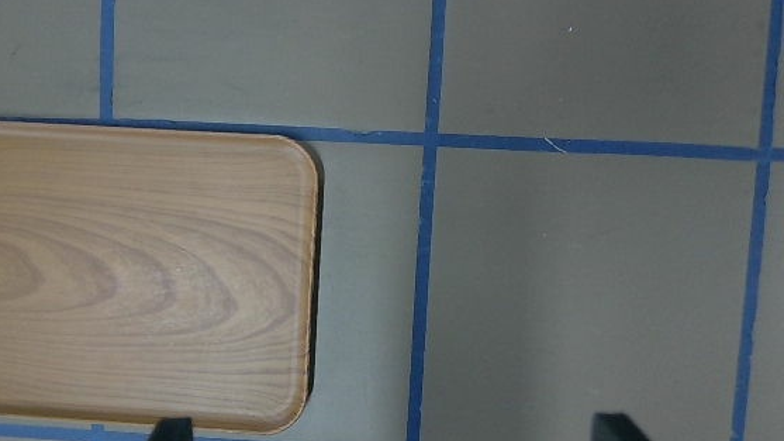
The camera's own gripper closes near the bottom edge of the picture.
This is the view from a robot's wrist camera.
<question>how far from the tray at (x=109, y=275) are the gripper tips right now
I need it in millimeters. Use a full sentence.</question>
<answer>The distance separating the tray at (x=109, y=275) from the fingertips is 387 millimeters.</answer>
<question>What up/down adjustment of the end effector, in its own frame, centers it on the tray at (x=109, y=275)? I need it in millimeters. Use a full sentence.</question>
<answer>The TCP, moving up or down in the tool frame to center on the tray at (x=109, y=275), needs to go 40 millimeters down.</answer>
